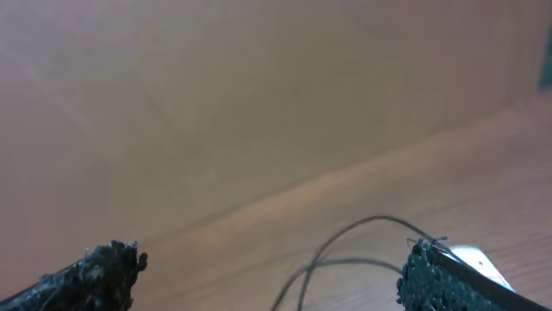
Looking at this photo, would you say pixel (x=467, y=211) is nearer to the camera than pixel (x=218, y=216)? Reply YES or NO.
YES
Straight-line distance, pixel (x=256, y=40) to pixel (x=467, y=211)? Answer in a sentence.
I'd say 42.5 cm.
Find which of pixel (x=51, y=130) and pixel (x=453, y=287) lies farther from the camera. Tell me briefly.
Pixel (x=51, y=130), by depth.
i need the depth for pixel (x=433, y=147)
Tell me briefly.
About 54.7 cm.
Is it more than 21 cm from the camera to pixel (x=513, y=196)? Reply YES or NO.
YES
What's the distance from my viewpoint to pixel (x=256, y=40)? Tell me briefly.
44.5 cm from the camera.
